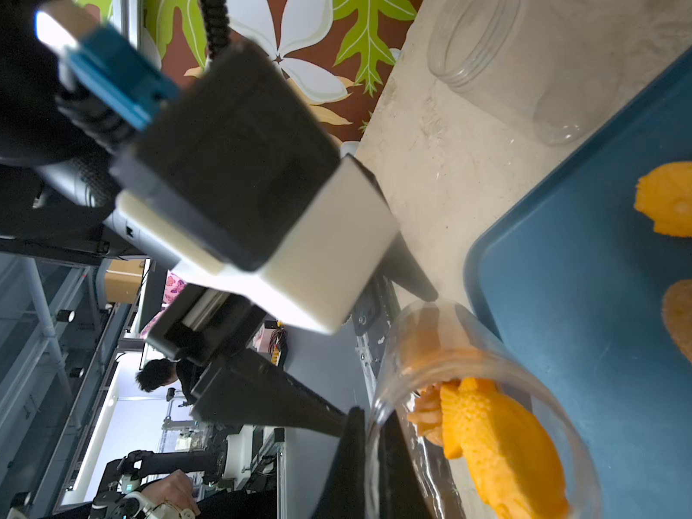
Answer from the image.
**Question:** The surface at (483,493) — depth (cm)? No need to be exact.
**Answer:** The depth is 10 centimeters.

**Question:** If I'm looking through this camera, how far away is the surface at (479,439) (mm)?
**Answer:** I'd estimate 102 millimeters.

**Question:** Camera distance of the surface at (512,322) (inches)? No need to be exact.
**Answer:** Close to 9 inches.

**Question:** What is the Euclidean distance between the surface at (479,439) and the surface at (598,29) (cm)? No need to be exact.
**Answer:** Straight line: 29 centimeters.

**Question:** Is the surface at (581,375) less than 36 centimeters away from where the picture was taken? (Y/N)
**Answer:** Y.

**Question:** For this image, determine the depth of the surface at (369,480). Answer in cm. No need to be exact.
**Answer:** Depth: 7 centimeters.

